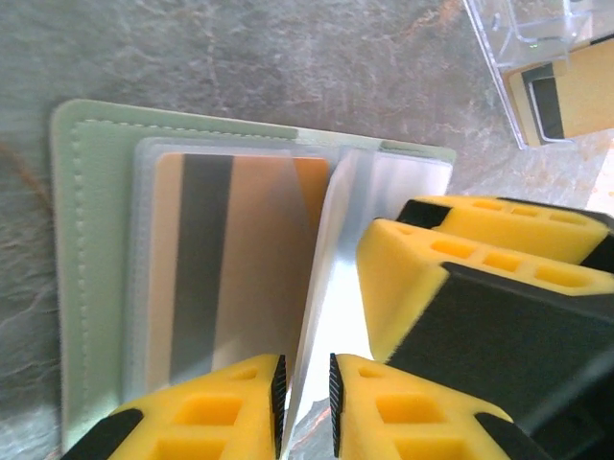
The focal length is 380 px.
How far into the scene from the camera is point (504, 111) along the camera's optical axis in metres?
0.215

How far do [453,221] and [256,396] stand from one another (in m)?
0.093

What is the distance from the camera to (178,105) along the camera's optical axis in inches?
3.24

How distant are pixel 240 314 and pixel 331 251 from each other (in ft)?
0.121

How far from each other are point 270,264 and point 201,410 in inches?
1.88

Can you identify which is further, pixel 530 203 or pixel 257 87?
pixel 530 203

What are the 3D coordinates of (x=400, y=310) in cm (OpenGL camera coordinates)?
(2.4, -1.9, -9.2)

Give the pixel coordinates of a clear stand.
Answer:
(500, 47)

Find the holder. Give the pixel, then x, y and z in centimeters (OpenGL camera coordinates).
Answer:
[82, 239], at (-4.5, -0.2, -7.6)

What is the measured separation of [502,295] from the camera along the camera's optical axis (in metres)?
0.077

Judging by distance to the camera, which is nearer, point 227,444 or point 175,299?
point 227,444

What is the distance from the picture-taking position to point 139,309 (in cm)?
8.7

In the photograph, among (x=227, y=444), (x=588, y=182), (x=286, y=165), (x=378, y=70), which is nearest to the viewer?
(x=227, y=444)

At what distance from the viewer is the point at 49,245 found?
0.073 m

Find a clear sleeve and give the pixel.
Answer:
(332, 249)

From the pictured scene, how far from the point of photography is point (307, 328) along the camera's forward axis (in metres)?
0.125

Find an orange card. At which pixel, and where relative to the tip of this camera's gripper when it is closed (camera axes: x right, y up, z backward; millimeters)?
(260,269), offset (-13, 23, -16)

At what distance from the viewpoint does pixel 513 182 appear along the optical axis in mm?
269

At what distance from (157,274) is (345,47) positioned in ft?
0.272

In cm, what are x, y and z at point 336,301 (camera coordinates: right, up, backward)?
(1.3, -2.6, -14.0)

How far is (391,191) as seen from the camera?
0.479ft
